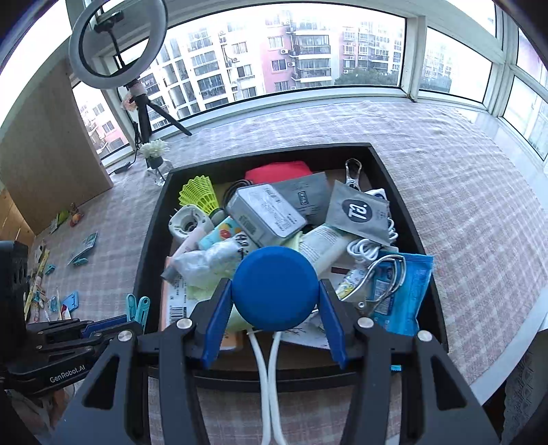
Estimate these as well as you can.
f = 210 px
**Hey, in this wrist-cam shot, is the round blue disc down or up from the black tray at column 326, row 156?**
down

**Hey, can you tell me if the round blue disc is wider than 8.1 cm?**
no

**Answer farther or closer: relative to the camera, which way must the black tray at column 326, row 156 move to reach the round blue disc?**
closer

